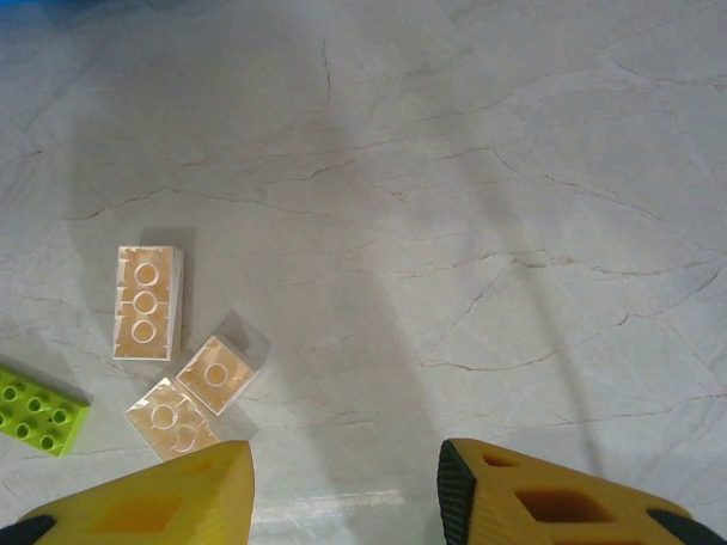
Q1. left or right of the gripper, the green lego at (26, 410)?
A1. left

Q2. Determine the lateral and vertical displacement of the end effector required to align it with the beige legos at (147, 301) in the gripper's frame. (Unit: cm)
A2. 10.9 cm left, 5.0 cm down

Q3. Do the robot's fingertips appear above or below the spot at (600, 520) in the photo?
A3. above

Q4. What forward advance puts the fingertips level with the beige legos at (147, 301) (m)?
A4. 0.163 m

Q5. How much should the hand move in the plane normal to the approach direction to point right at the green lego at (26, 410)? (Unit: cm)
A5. 18.2 cm left, 10.9 cm down

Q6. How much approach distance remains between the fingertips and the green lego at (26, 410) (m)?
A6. 0.141 m

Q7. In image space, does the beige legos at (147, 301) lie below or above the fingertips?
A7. above

